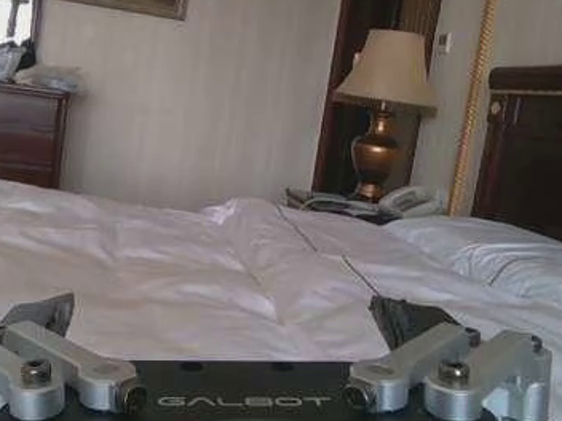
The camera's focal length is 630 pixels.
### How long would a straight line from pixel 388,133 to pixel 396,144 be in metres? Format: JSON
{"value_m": 0.06}

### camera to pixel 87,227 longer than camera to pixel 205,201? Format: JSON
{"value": false}

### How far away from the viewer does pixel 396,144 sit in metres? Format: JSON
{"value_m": 2.75}

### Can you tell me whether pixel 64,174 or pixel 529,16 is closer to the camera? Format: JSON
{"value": "pixel 529,16"}

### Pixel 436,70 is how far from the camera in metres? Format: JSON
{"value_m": 2.82}

